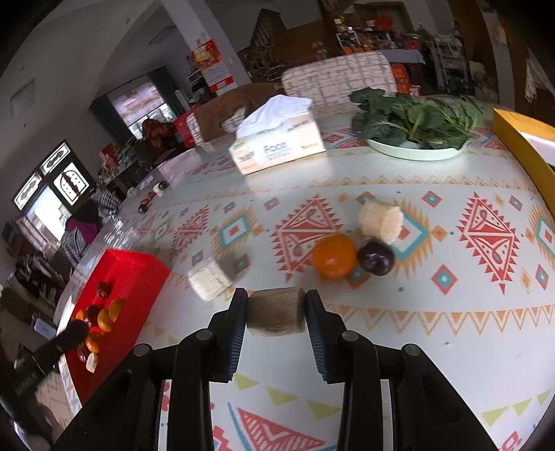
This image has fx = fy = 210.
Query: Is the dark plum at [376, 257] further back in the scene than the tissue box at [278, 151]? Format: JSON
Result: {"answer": false}
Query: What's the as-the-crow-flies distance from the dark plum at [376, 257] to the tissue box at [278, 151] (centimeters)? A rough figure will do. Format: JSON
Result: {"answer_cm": 23}
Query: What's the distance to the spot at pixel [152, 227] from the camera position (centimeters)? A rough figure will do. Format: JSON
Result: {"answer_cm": 38}
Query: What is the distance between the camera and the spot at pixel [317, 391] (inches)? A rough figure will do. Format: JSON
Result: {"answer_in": 4}
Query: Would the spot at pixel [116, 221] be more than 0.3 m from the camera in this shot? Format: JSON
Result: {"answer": true}
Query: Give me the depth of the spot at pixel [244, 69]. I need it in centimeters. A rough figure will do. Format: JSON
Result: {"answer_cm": 206}
